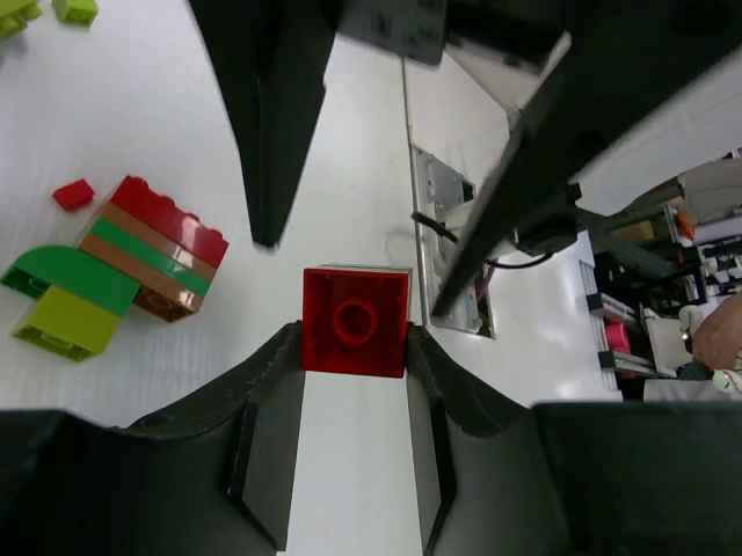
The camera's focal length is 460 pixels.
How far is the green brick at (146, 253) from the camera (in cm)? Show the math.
True size: about 6.3 cm
Edges: (94, 224), (208, 289)
Apparent size = sqrt((208 - 94)^2 + (289 - 224)^2) = 131 px
Distance from the camera = focal length * true size / apparent size = 460 * 6.3 / 131 = 22.1 cm
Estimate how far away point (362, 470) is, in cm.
33.6
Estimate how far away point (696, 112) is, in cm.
29.4
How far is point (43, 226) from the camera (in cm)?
22.2
